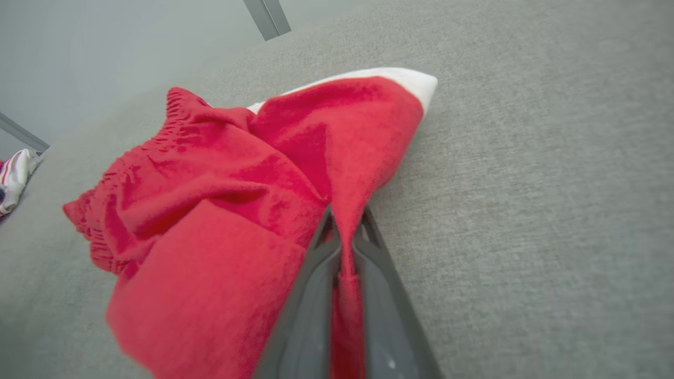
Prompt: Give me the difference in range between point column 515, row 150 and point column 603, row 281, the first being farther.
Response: 1.4 in, approximately.

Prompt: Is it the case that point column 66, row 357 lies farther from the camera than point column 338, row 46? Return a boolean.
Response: false

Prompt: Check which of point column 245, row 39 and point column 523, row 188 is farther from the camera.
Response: I think point column 245, row 39.

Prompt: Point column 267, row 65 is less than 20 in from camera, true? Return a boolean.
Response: true

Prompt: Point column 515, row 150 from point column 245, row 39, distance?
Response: Around 26.8 in, point to point.

